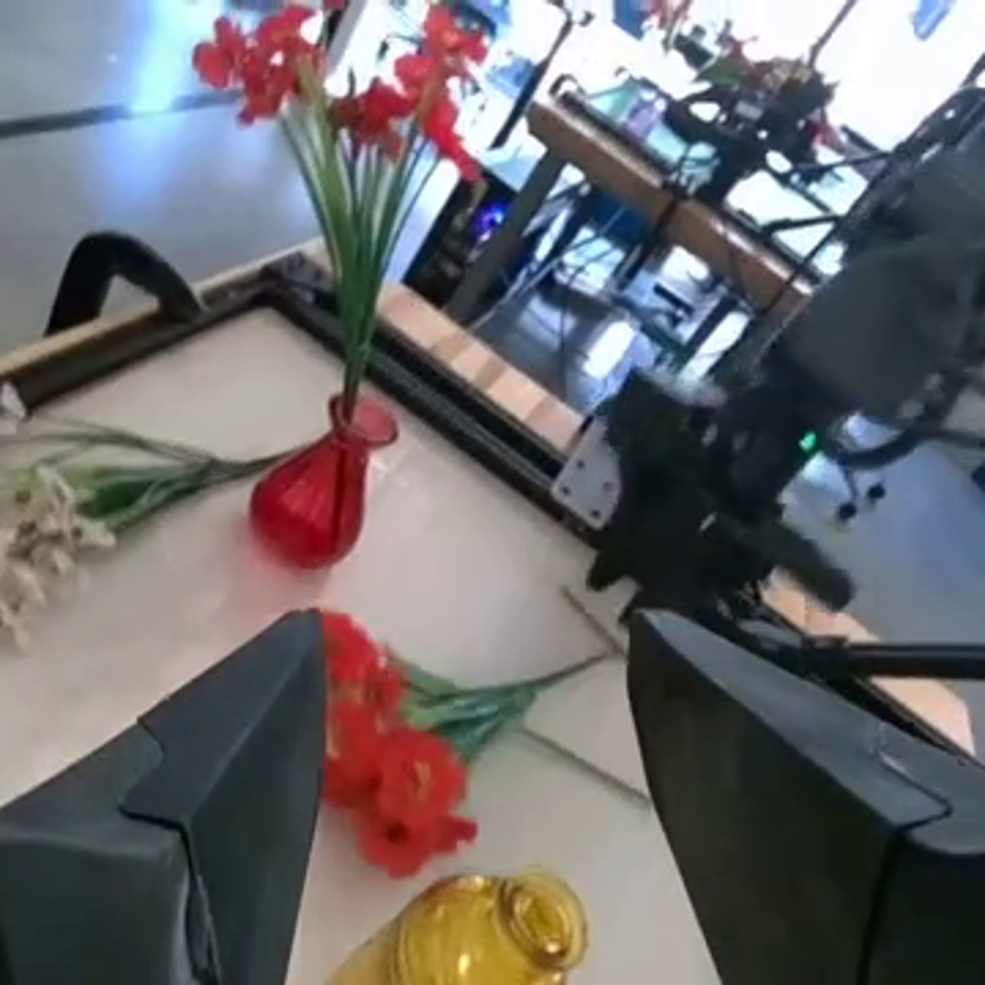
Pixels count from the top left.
If the camera pans left, will the red vase at (x=307, y=504) drift toward the middle of the frame? Answer in JSON. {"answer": "yes"}
Would a small leftward step of the gripper, as seen by the wrist camera, shrink its side-to-side gap to the red vase at (x=307, y=504)? Answer in JSON. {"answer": "yes"}
If a flash went off at the camera, which object would its light reach last, the yellow vase at (x=488, y=931) or the red vase at (x=307, y=504)? Answer in JSON. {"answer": "the red vase"}
Would the red vase at (x=307, y=504) lead if the red vase at (x=307, y=504) and the yellow vase at (x=488, y=931) got reeled in toward the camera together? Answer in JSON. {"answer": "no"}
